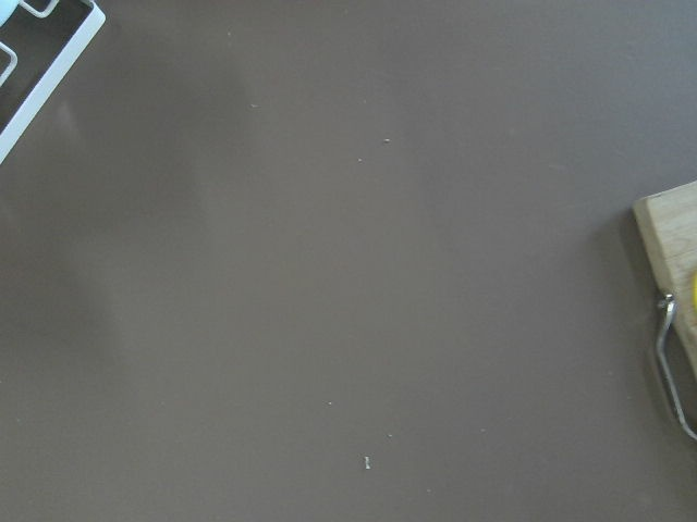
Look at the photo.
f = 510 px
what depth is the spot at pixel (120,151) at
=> 32.9 cm
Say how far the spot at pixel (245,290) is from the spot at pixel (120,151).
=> 12.2 cm
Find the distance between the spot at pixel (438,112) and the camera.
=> 33.5 cm
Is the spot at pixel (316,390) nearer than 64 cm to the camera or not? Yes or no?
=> yes
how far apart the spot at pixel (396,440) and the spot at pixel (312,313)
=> 9.6 cm
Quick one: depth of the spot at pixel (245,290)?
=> 32.4 cm
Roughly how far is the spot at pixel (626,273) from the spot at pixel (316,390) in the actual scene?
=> 21.5 cm
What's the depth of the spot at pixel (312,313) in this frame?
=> 32.4 cm
